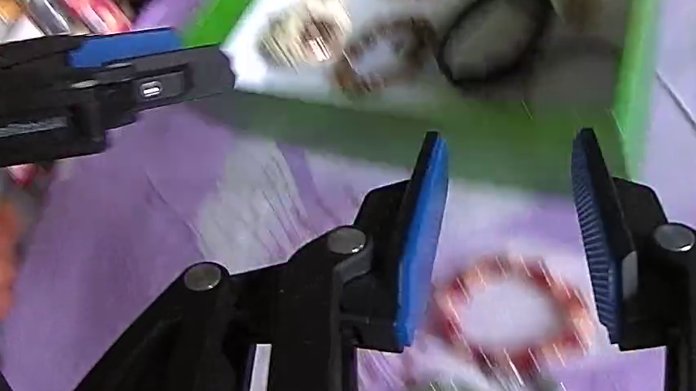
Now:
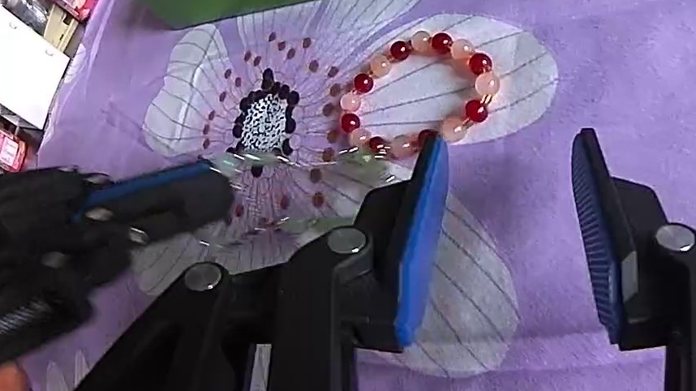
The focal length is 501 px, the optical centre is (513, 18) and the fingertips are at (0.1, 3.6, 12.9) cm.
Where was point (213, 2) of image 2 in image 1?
[278, 124]
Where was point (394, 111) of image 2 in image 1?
[492, 324]
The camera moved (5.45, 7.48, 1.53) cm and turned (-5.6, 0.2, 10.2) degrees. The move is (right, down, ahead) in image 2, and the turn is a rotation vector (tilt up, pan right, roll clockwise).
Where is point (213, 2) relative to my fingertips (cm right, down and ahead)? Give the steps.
In image 1: (278, 124)
Lens distortion: too large to triangulate
Depth ≈ 25.3 cm
Right of the camera ≈ -17.4 cm
Down from the camera ≈ -0.9 cm
From the fingertips = (right, down, depth) - fingertips = (-17.4, -0.9, 25.3) - (0.1, 3.6, 12.9) = (-17.5, -4.5, 12.4) cm
Between the fingers? no
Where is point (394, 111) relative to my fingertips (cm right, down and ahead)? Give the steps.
In image 1: (492, 324)
Lens distortion: too large to triangulate
Depth ≈ 17.9 cm
Right of the camera ≈ -4.4 cm
Down from the camera ≈ 3.4 cm
From the fingertips = (right, down, depth) - fingertips = (-4.4, 3.4, 17.9) - (0.1, 3.6, 12.9) = (-4.5, -0.2, 5.0) cm
Between the fingers? no
